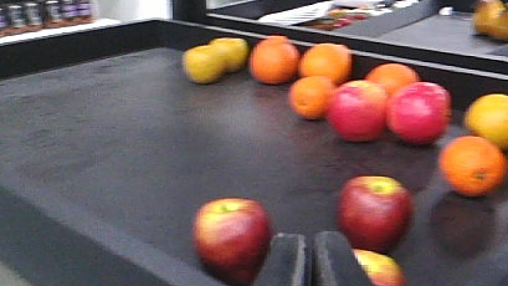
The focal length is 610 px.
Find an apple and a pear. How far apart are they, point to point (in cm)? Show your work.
Apple: pixel (375, 207), depth: about 59.0 cm
Pear: pixel (488, 8), depth: about 156.1 cm
Offset in the image plane: about 55.0 cm
Depth offset = 156.1 - 59.0 = 97.1 cm
Straight-line distance = sqrt(offset in the image plane^2 + depth offset^2) = sqrt(55.0^2 + 97.1^2) = 111.6 cm
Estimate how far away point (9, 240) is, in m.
0.672
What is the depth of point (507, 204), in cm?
73.5
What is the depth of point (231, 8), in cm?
172.6
